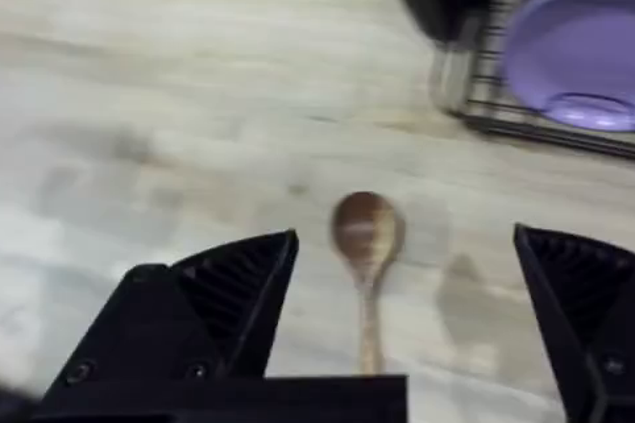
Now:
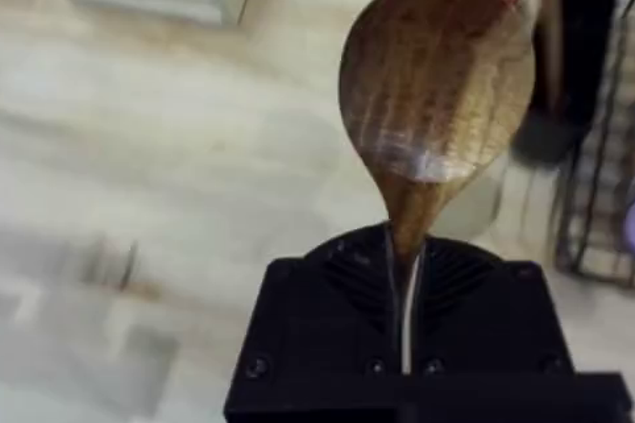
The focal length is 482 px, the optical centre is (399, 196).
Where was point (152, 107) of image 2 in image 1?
[157, 27]
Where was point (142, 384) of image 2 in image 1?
[158, 228]
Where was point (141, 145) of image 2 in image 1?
[151, 57]
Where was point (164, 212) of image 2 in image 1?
[168, 106]
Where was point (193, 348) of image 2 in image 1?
[190, 202]
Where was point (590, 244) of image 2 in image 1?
[498, 107]
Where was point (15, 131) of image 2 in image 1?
[68, 55]
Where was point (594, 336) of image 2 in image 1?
[497, 183]
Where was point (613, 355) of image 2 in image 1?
[512, 197]
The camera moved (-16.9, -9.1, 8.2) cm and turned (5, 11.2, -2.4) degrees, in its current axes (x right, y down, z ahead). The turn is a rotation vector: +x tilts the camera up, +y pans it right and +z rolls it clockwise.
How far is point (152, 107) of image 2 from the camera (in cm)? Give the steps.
In image 1: (157, 27)
Lens distortion: small
Without the rotation = (157, 27) rotated by (-5, -11.2, 2.4) degrees = (42, 42)
Parallax in x = 42 - 152 = -110 px
Pixels from centre = 42 - 399 = -357 px
Depth = (focal length * move right - pixels from centre * move ahead) / parallax = (482 * (-16.9) - (-357) * 8.2) / (-110) = (-8145.8 - (-2927.4)) / (-110) = -5218.4 / (-110) = 47.4 cm
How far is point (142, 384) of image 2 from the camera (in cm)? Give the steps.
In image 1: (158, 228)
Lens distortion: small
Without the rotation = (158, 228) rotated by (-5, -11.2, 2.4) degrees = (20, 264)
Parallax in x = 20 - 142 = -122 px
Pixels from centre = 20 - 399 = -379 px
Depth = (focal length * move right - pixels from centre * move ahead) / parallax = (482 * (-16.9) - (-379) * 8.2) / (-122) = (-8145.8 - (-3107.8)) / (-122) = -5038 / (-122) = 41.3 cm
